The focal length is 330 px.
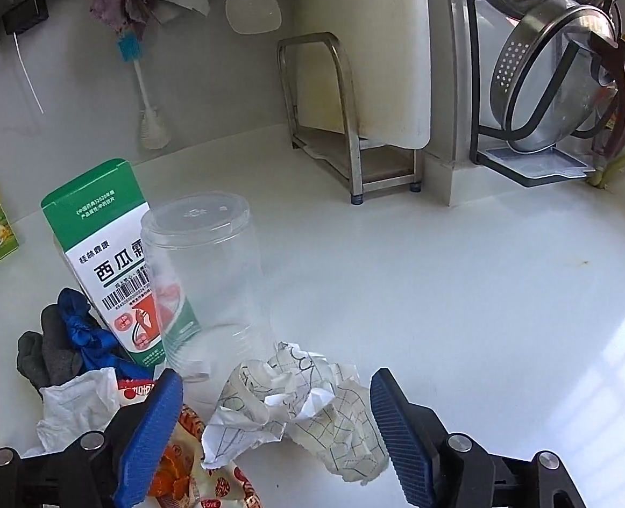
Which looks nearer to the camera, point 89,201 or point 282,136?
point 89,201

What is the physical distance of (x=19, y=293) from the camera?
11.12 inches

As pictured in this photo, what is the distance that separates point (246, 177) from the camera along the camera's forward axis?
0.419 meters

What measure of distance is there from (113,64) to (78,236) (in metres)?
0.377

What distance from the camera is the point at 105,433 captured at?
66 millimetres

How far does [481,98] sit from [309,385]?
0.291 meters

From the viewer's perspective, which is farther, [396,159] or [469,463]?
[396,159]

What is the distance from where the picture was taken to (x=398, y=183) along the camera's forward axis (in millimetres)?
330

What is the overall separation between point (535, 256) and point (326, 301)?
0.191 metres

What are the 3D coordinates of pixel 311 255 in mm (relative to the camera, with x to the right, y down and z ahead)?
(-1, 1, 268)

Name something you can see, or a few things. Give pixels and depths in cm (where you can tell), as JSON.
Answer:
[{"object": "orange-red snack wrapper", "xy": [221, 507], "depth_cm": 9.3}, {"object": "green-white carton", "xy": [119, 265], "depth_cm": 15.2}, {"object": "upturned clear cup", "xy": [210, 281]}, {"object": "metal stand", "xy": [350, 120], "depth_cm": 27.5}]

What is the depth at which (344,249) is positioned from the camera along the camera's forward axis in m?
0.270

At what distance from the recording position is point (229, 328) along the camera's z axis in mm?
152

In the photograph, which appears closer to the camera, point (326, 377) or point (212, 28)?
point (326, 377)

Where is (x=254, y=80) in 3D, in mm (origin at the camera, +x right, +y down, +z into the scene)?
(-77, -258, 433)

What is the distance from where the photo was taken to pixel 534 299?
204 millimetres

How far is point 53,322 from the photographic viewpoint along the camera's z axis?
0.161 m

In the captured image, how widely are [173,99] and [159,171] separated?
0.112m
